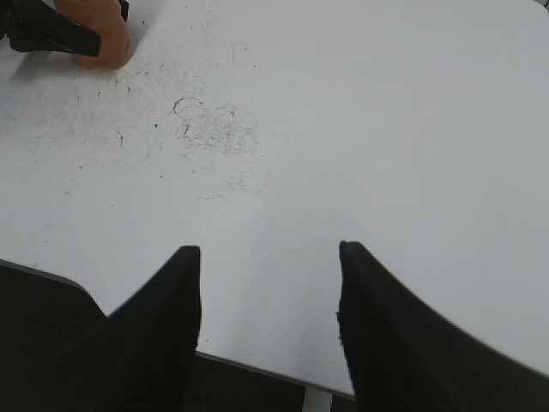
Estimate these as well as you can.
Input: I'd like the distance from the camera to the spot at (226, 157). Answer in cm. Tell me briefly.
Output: 39.5 cm, roughly.
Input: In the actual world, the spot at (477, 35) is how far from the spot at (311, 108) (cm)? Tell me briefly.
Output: They're about 26.3 cm apart.
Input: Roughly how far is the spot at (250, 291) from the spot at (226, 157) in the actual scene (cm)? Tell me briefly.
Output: roughly 13.1 cm
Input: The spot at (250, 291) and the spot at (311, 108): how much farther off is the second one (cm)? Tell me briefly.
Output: Approximately 11.2 cm.
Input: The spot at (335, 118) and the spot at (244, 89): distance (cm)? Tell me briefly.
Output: I get 10.1 cm.
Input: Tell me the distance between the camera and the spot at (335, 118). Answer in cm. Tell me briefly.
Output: 43.7 cm, roughly.
